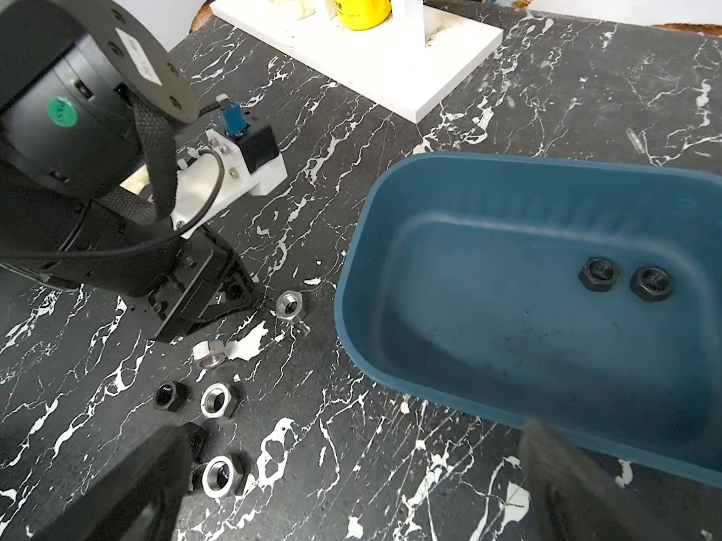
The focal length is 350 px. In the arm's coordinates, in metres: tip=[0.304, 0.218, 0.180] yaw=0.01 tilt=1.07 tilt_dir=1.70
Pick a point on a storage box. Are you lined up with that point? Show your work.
Storage box: pixel (359, 268)
Spot straight below the gripper: (411, 475)
Gap right in the picture ≈ -0.023 m
Gap up in the picture ≈ 0.112 m
Picture right, in the arm's axes = (cos(yaw), sin(yaw)) = (cos(0.01), sin(0.01)) = (1.000, 0.010)
Picture up, in the arm's axes = (-sin(yaw), cos(yaw)) = (-0.010, 1.000)
Move = gap right · picture right + gap up · picture up = -0.023 · (1.000, 0.010) + 0.112 · (-0.010, 1.000) = (-0.024, 0.112) m
New position = tip + move = (0.304, 0.218) + (-0.024, 0.112) = (0.280, 0.330) m
Distance to move = √((-0.024)² + 0.112²) = 0.115 m
Lined up (within 0.02 m)? 0.115 ≥ 0.02, so no
